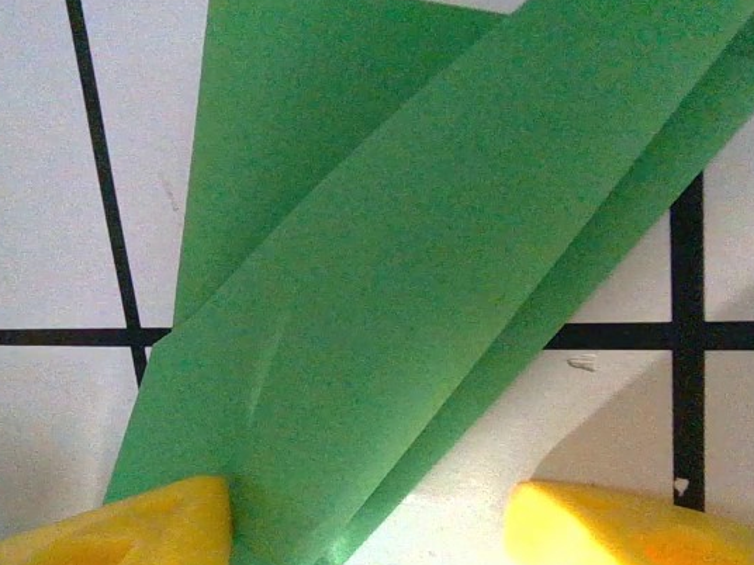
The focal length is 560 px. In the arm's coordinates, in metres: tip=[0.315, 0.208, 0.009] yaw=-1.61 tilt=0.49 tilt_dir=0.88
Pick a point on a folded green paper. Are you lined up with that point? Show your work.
Folded green paper: pixel (450, 236)
Going straight down, the gripper lands at: (376, 503)
Error right in the picture ~ 0.013 m
Error up in the picture ~ 0.045 m
Picture right, in the arm's axes = (cos(yaw), sin(yaw)) = (cos(-1.61), sin(-1.61)) = (-0.039, -0.999)
Picture up, in the arm's axes = (-sin(yaw), cos(yaw)) = (0.999, -0.039)
Move = error right * picture right + error up * picture up = 0.013 * (-0.039, -0.999) + 0.045 * (0.999, -0.039) = (0.044, -0.015) m
Target = tip + move = (0.315, 0.208) + (0.044, -0.015) = (0.359, 0.193) m
Distance to move = sqrt(0.044**2 + (-0.015)**2) = 0.046 m
Lined up (within 0.02 m)? 0.046 >= 0.02, so no
